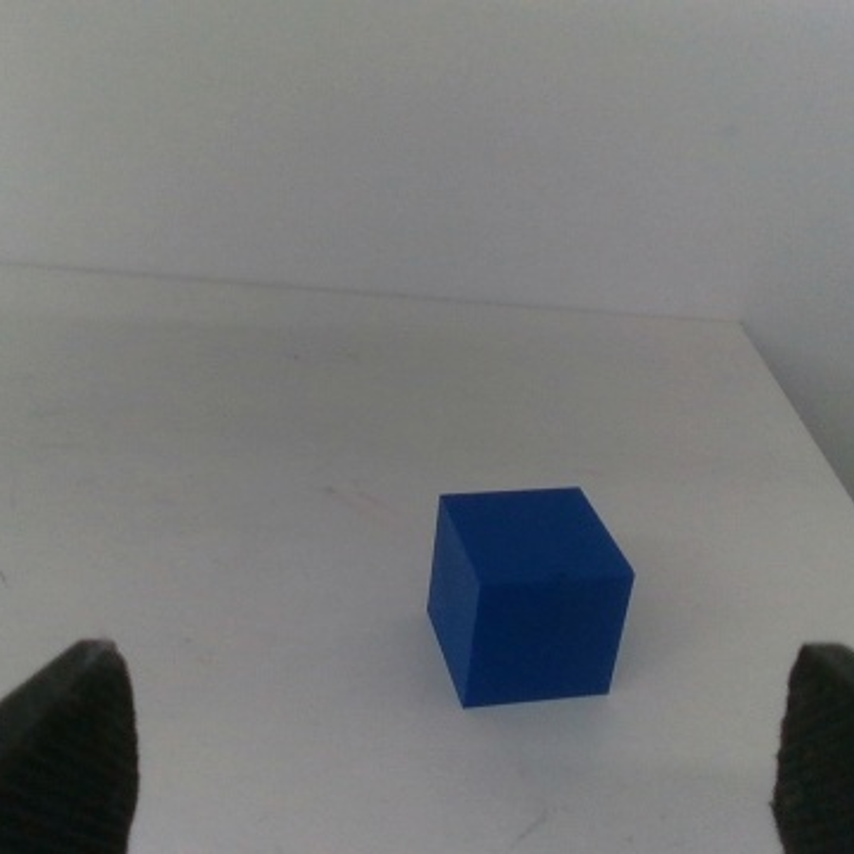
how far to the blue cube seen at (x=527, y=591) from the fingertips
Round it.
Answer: Something like 21 cm.
